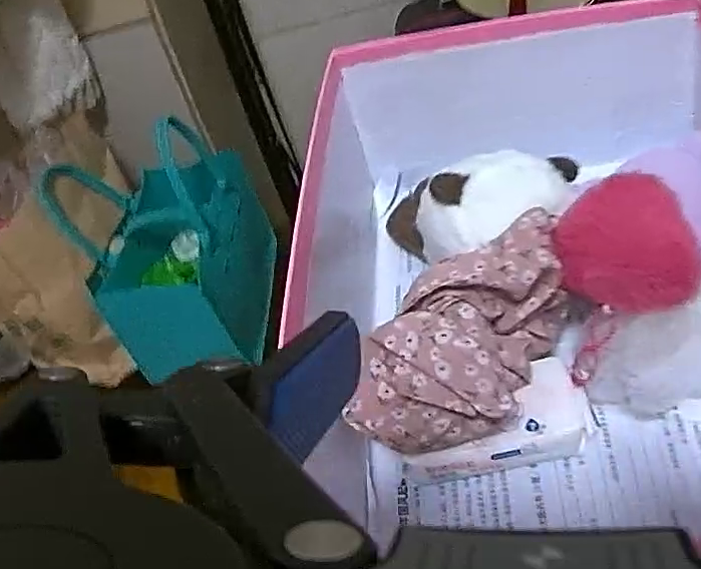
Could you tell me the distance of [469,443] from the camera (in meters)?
0.313

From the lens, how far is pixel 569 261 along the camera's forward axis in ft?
0.972

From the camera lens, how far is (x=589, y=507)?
0.981ft

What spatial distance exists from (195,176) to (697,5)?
87.3 cm

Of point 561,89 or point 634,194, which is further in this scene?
point 561,89

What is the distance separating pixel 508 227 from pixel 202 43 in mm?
1075

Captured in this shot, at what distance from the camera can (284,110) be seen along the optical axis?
1.158m

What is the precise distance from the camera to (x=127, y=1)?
112.7 cm

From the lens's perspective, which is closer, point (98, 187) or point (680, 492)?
point (680, 492)

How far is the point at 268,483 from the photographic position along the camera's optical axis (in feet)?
0.252

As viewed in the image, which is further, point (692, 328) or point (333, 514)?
point (692, 328)

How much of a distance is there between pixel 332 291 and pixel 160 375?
0.799m

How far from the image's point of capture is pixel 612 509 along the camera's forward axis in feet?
0.965

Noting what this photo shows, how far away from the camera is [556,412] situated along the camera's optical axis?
31.3cm

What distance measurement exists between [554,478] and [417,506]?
6.1cm

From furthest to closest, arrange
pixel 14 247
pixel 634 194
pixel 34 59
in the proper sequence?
pixel 34 59, pixel 14 247, pixel 634 194

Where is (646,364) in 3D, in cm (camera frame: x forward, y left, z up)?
(29.6, -12.1, -3.6)

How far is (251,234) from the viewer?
44.42 inches

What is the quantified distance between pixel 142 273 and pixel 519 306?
34.44 inches

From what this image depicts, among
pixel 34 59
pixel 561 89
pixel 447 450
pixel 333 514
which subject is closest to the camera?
pixel 333 514

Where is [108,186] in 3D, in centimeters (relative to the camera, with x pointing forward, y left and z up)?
(112.2, 38.1, 13.6)

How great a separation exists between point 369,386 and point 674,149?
0.761ft

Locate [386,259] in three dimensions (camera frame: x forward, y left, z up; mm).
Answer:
(429, -21, 14)
